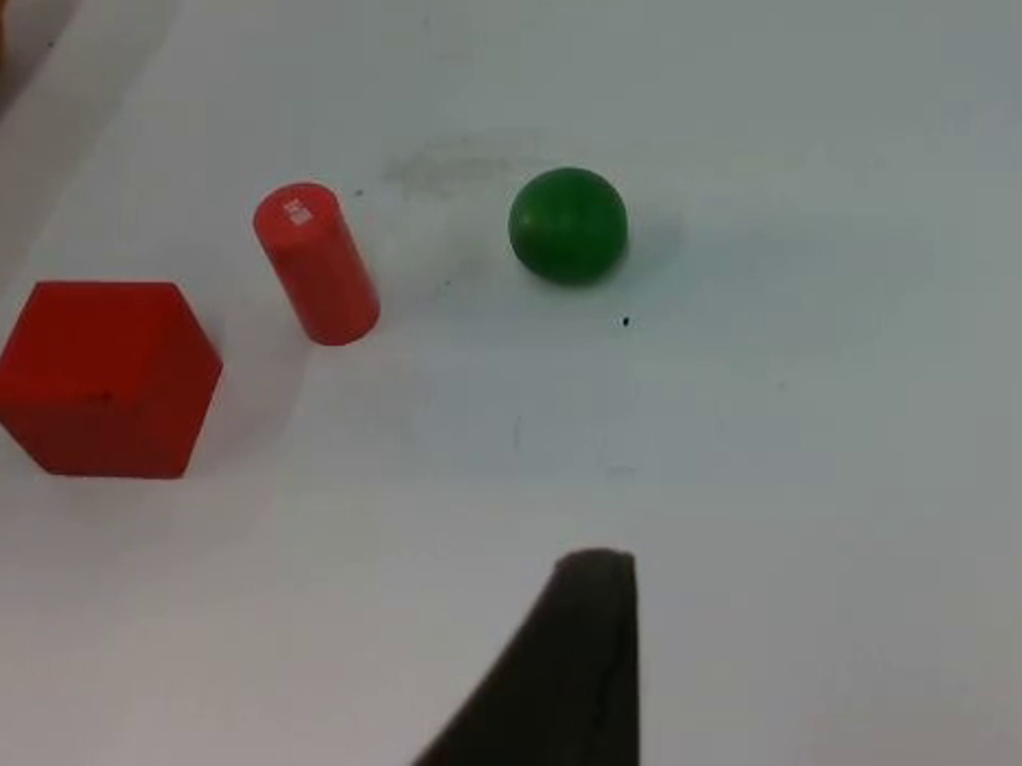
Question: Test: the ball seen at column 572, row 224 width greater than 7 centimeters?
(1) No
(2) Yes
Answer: 1

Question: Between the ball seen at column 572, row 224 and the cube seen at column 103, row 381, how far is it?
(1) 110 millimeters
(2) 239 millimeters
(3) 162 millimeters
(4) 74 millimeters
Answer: 3

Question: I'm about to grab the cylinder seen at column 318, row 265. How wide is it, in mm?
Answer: 28 millimeters.

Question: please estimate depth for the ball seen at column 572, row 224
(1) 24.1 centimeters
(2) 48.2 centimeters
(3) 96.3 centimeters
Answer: 2

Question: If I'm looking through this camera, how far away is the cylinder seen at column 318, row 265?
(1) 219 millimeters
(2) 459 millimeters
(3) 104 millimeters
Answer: 2

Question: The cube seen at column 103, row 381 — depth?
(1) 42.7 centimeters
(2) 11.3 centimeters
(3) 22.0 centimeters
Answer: 1

